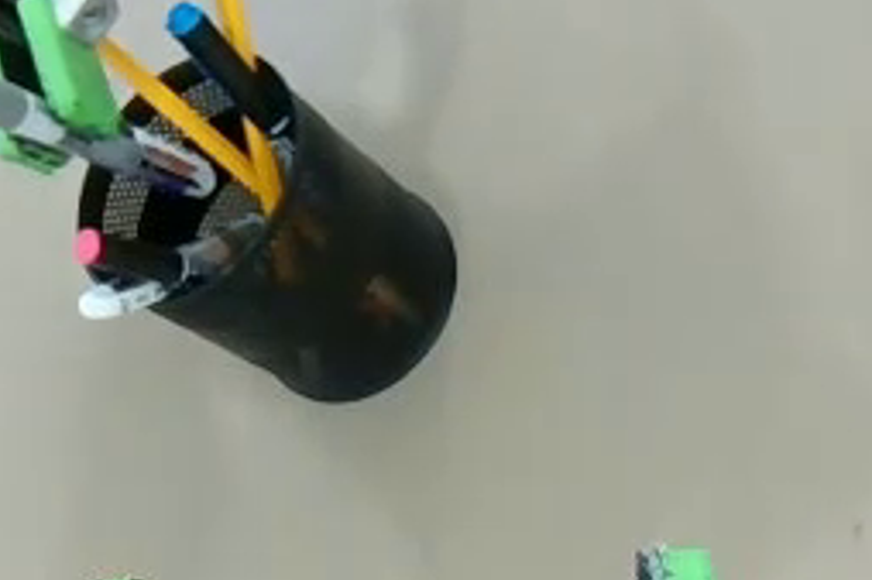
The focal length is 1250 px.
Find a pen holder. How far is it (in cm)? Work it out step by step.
Position in the image: (331, 300)
Edges: (199, 334), (354, 146)
Size in pixels = √((354 − 199)² + (334 − 146)²) = 244 px
Actual size ≈ 7.3 cm
Depth = focal length × actual size / size in pixels = 1250 × 7.3 / 244 = 37.4 cm
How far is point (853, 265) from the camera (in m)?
0.35
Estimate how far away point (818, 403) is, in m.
0.34
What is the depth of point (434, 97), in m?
0.44
